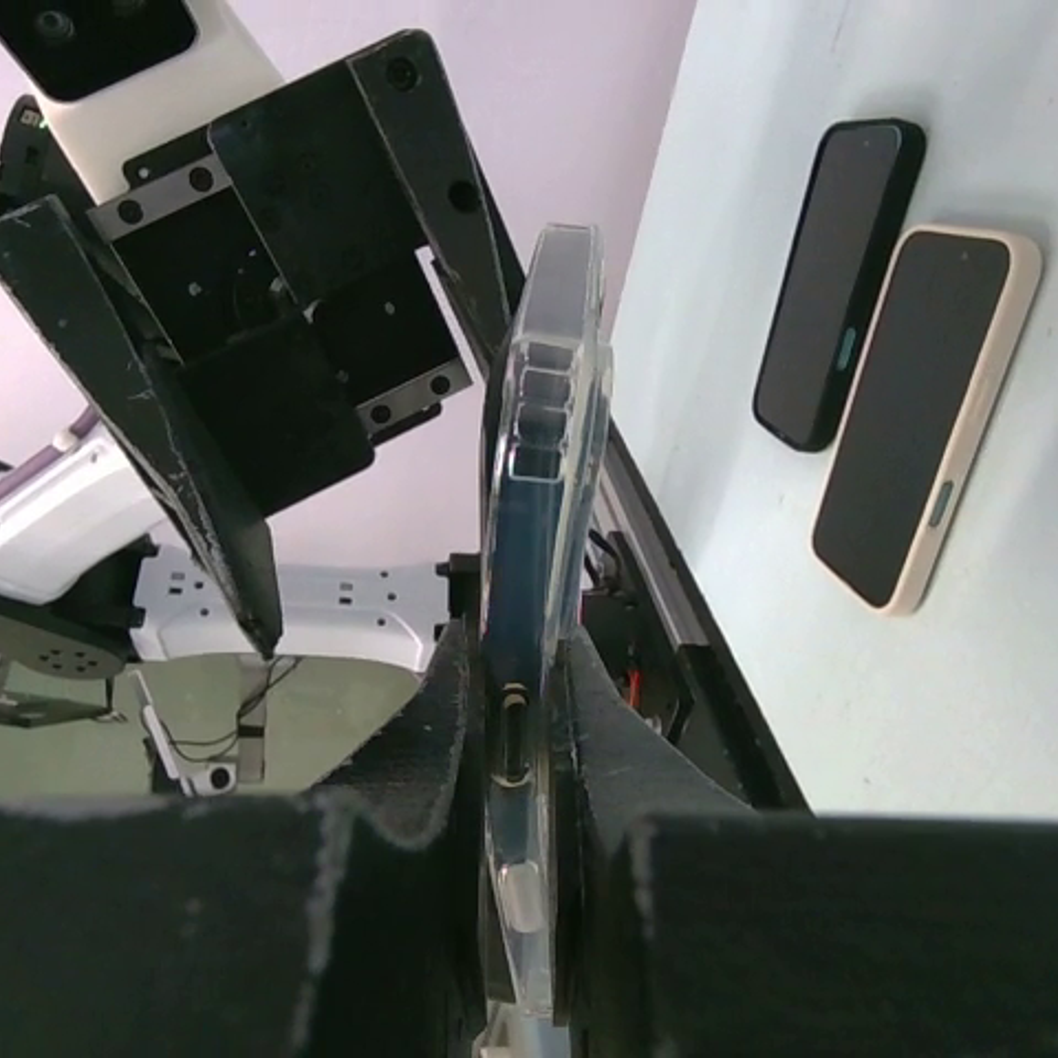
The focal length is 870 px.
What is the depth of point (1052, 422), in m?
0.283
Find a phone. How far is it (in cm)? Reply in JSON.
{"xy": [865, 159], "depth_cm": 38.5}
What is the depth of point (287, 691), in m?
1.036
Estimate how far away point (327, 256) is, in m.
0.234
